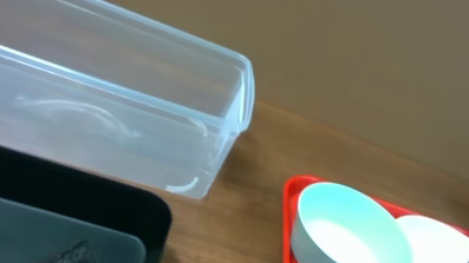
Suppose the picture is rotated 360 degrees. Which side of the gripper would the white cup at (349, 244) then be on, right or left?
right
Does the right side of the frame lie nearer to the white cup than the left side does?
yes
